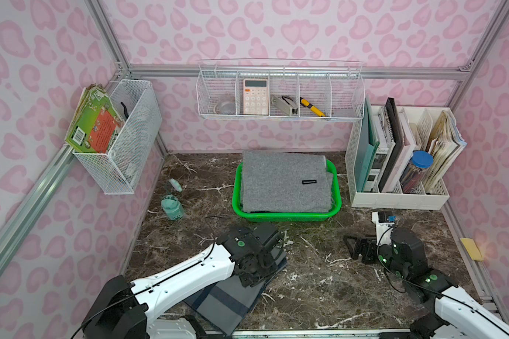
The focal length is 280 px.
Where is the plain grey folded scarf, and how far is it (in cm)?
(271, 181), 97.5 cm
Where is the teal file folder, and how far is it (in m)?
(367, 146), 0.821 m
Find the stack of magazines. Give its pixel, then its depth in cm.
(446, 144), 88.8 cm
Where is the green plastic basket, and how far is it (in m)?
(330, 166), 1.054 m
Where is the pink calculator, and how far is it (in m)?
(255, 90), 0.963 m
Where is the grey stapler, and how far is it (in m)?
(289, 106), 0.911 m
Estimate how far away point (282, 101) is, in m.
1.024
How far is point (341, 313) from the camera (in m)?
0.808
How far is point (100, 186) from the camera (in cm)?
79.3
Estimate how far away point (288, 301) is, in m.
0.830
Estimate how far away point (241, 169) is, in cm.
98.8
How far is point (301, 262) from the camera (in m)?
0.909
